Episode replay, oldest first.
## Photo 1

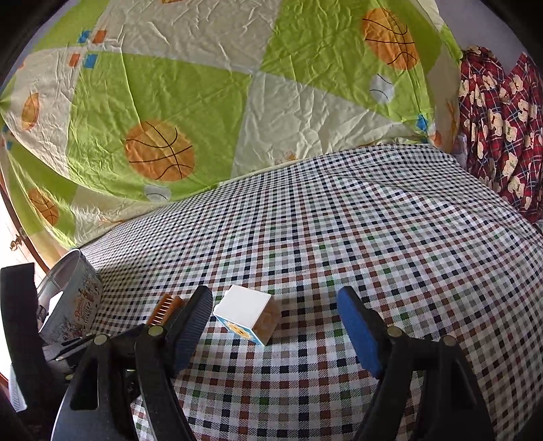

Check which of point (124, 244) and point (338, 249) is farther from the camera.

point (124, 244)

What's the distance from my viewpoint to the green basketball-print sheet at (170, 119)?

0.326 meters

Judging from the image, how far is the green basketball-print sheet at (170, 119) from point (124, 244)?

0.281 meters

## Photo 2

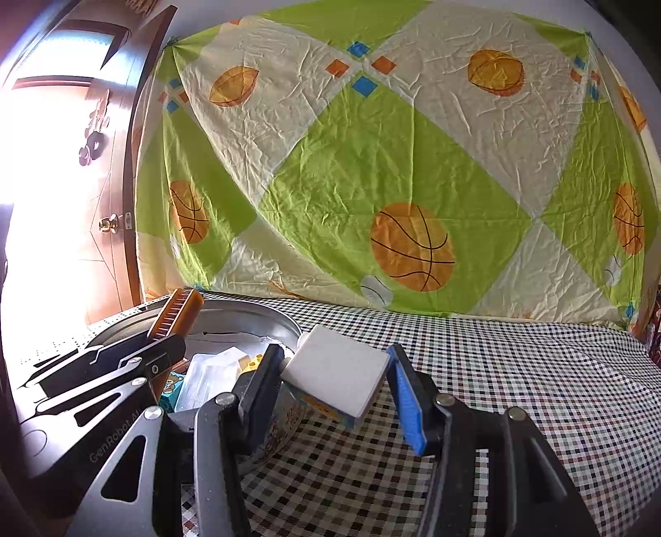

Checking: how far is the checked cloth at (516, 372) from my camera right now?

0.265 meters

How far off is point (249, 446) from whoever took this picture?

0.062 meters

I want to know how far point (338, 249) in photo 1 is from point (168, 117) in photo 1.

0.382 meters

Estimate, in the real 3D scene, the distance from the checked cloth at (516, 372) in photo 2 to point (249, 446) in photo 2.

0.349 meters

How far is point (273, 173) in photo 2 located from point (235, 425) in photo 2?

0.472 meters

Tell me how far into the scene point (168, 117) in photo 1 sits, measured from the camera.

0.322 meters

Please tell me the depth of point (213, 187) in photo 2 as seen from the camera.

0.505 meters

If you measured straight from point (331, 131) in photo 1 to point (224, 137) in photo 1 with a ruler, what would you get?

0.213 meters

